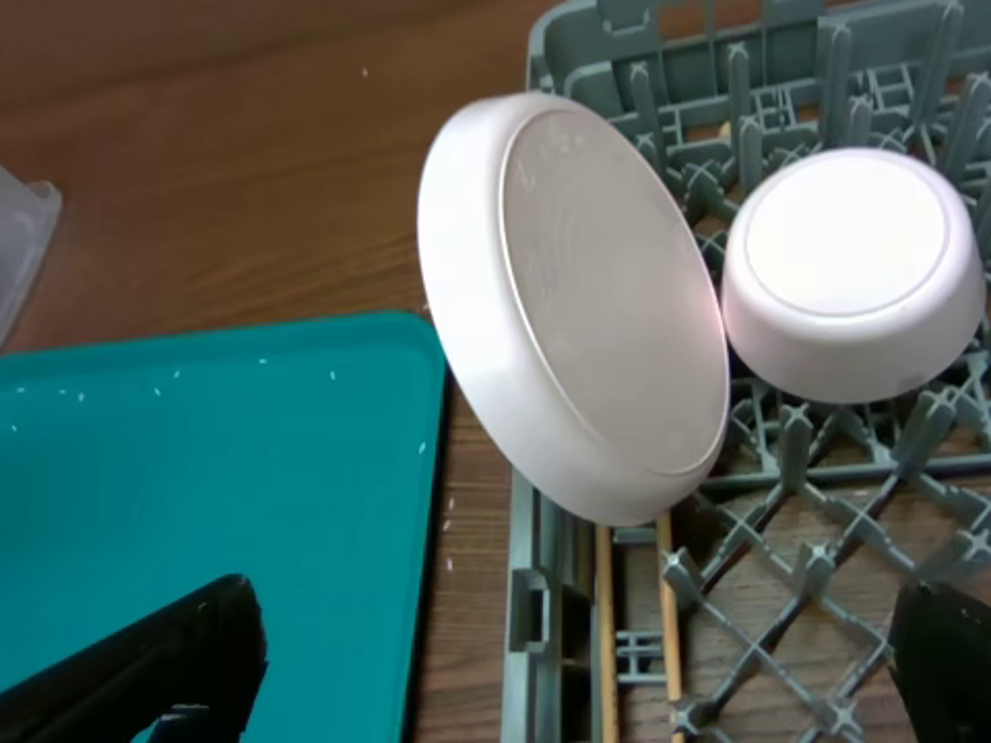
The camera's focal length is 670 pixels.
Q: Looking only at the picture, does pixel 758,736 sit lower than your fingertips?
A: Yes
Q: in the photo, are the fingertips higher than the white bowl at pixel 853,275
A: No
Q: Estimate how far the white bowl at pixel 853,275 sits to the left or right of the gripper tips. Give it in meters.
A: 0.110 m right
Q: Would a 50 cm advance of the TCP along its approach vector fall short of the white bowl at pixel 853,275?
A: No
